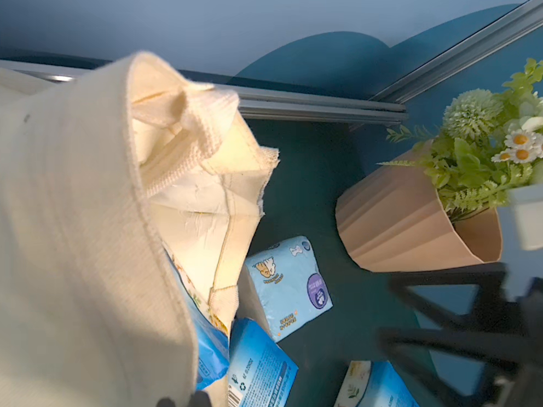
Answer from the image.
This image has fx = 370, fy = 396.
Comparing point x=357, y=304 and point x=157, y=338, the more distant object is point x=357, y=304.
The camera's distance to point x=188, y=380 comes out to 9.5 centimetres.
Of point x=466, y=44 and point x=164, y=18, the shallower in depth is point x=164, y=18.
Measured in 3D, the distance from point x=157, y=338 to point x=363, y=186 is 60.8 centimetres.
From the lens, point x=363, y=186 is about 68.1 centimetres away.
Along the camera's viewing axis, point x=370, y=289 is 72.2 centimetres out.
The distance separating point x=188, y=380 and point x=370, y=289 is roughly 66.0 centimetres.
